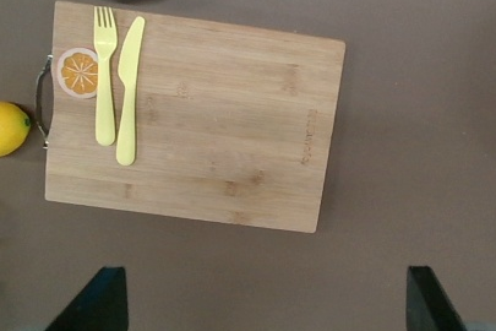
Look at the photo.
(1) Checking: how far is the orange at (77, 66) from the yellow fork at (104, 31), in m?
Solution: Roughly 0.052 m.
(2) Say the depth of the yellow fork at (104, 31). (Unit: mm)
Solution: Roughly 527 mm.
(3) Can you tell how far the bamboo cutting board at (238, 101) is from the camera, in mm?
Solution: Roughly 551 mm.
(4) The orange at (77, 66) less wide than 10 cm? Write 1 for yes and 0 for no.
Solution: 1
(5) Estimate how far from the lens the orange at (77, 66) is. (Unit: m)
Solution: Roughly 0.534 m.
